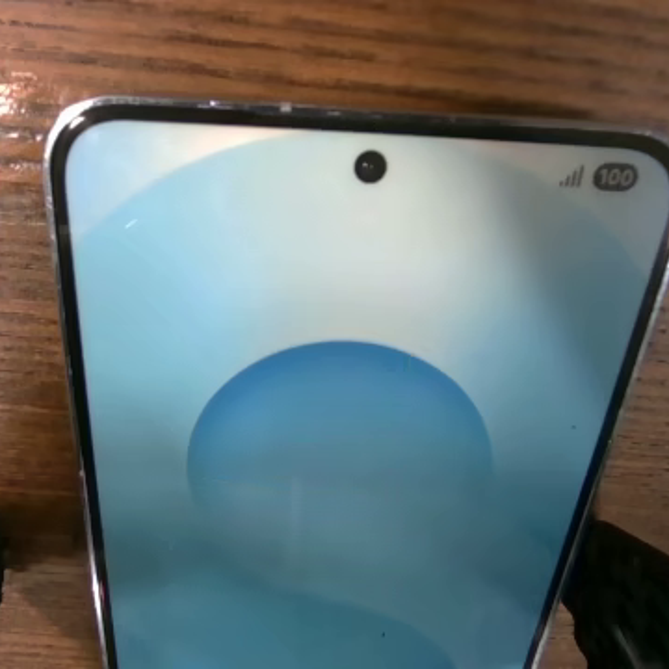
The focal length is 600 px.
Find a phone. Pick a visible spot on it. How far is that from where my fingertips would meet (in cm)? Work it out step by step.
Where the fingertips would meet: pixel (286, 549), depth ≈ 9.5 cm
Phone: pixel (363, 281), depth ≈ 7.0 cm
Ahead = object depth − fingertip depth = 7.0 − 9.5 = -2.5 cm
Right of the fingertips ≈ 0.9 cm
Down from the fingertips ≈ -4.0 cm
Distance = √(ahead² + right² + down²) = √((-2.5)² + 0.9² + (-4.0)²) = 4.8 cm
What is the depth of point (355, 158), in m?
0.065
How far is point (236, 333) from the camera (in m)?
0.073
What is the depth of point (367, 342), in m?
0.074
